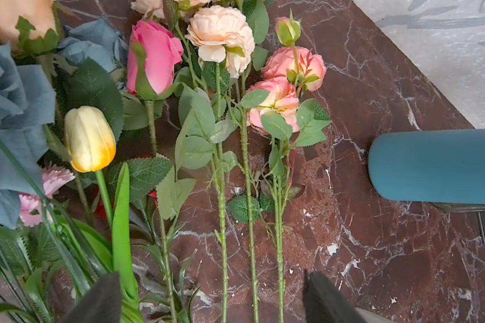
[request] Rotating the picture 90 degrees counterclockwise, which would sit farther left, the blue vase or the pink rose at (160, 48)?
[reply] the pink rose
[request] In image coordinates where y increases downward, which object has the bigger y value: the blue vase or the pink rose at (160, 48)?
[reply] the blue vase
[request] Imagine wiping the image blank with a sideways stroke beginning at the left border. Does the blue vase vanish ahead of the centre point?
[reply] no
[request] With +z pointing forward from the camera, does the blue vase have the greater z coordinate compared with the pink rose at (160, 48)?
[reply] yes
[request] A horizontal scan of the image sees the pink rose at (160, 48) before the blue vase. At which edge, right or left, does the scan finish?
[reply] right
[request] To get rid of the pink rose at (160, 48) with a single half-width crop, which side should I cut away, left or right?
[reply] left
